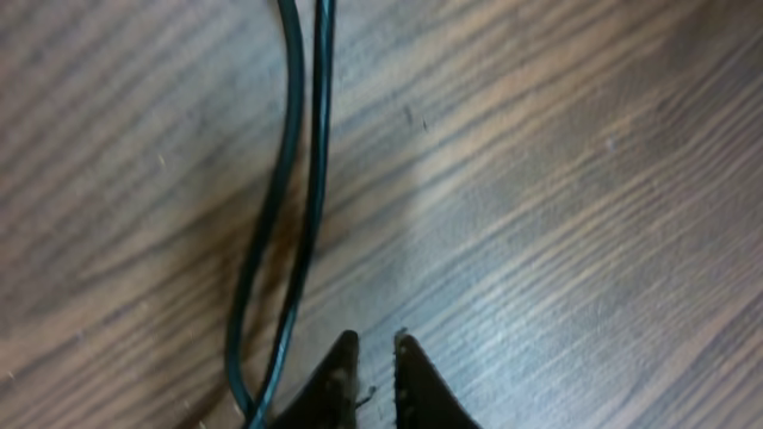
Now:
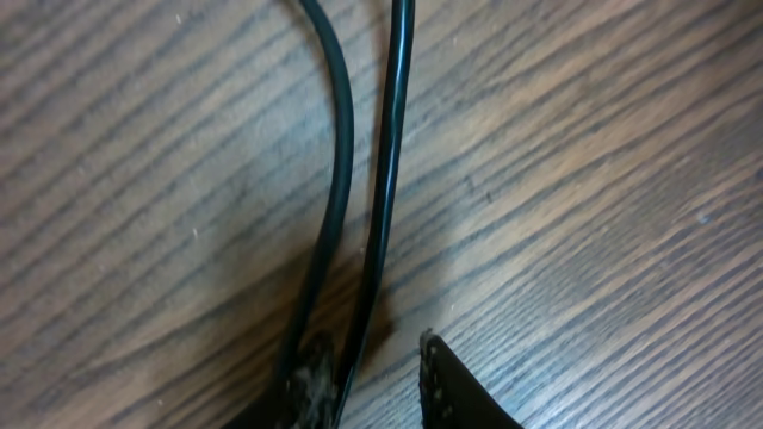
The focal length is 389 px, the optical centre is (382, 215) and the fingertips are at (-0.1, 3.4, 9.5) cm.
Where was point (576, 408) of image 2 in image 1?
[496, 303]
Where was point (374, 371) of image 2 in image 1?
[327, 274]
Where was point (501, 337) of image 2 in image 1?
[435, 248]
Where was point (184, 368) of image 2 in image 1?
[162, 278]
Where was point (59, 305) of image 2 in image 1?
[43, 226]
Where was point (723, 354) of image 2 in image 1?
[617, 258]
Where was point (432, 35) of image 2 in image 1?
out of view
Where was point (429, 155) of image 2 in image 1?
[372, 88]
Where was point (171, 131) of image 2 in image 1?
[130, 66]
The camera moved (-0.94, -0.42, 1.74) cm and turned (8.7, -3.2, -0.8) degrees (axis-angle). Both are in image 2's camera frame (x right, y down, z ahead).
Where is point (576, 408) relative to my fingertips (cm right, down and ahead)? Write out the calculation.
Same point in image 1: (496, 303)
Lens distortion: small
Corrected for the turn = (496, 303) rotated by (-8.7, 3.2, 0.8) degrees = (525, 372)
Parallax in x = 525 - 576 = -51 px
Pixels from centre = 525 - 382 = 143 px
Depth = (focal length * move right - pixels from centre * move ahead) / parallax = (389 * (-0.94) - 143 * 1.74) / (-51) = (-365.66 - 248.82) / (-51) = -614.48 / (-51) = 12.0 cm
Right of the camera = (x - centre x) * depth / focal length = (576 - 382) * 12.0 / 389 = 6.0 cm
Down from the camera = (y - centre y) * depth / focal length = (408 - 215) * 12.0 / 389 = 6.0 cm
Offset = (right, down, depth) - fingertips = (6.0, 6.0, 12.0) - (-0.1, 3.4, 9.5) = (6.1, 2.6, 2.5) cm
Would closing now pinch that exact spot? no
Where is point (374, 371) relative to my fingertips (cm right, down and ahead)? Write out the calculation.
Same point in image 1: (327, 274)
Lens distortion: small
Corrected for the turn = (327, 274) rotated by (-8.7, 3.2, 0.8) degrees = (346, 335)
Parallax in y = 335 - 371 = -36 px
Pixels from centre = 335 - 215 = 120 px
Depth = (focal length * move down - pixels from centre * move ahead) / parallax = (389 * (-0.42) - 120 * 1.74) / (-36) = (-163.38 - 208.8) / (-36) = -372.18 / (-36) = 10.3 cm
Right of the camera = (x - centre x) * depth / focal length = (374 - 382) * 10.3 / 389 = -0.2 cm
Down from the camera = (y - centre y) * depth / focal length = (371 - 215) * 10.3 / 389 = 4.1 cm
Offset = (right, down, depth) - fingertips = (-0.2, 4.1, 10.3) - (-0.1, 3.4, 9.5) = (-0.1, 0.7, 0.8) cm
Would closing now pinch that exact spot? maybe
